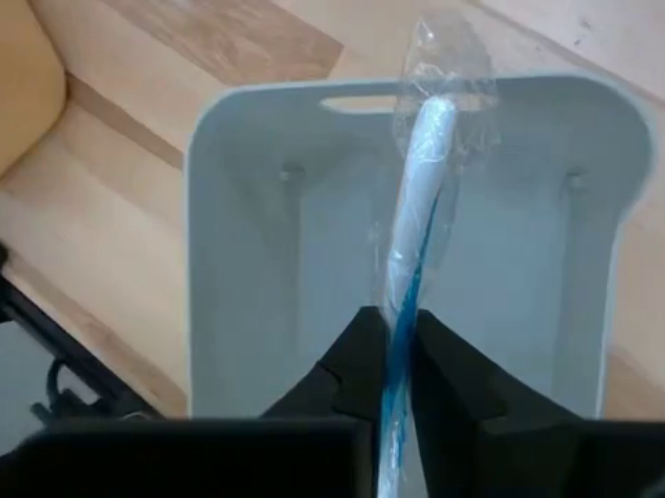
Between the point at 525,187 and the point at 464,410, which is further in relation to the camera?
the point at 525,187

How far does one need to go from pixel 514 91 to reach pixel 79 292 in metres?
0.272

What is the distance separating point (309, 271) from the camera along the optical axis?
0.753 ft

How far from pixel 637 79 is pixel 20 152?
1.046 feet

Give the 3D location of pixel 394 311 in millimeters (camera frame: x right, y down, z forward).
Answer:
(13, 14, 96)

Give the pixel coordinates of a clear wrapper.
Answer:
(414, 194)

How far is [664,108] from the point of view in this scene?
0.170 meters

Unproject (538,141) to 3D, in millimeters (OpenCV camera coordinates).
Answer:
(85, -44, 182)

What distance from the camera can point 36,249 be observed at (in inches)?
11.53

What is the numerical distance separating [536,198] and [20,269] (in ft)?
1.027

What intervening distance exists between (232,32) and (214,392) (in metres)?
0.174

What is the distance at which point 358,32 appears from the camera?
0.683 feet

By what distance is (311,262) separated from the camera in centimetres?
22.9

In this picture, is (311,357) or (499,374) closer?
(499,374)

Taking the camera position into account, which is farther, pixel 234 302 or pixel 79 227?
pixel 79 227

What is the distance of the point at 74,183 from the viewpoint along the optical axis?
27.6 centimetres

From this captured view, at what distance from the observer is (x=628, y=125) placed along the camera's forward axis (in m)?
0.115

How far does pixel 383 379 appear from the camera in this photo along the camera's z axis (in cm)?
7.1
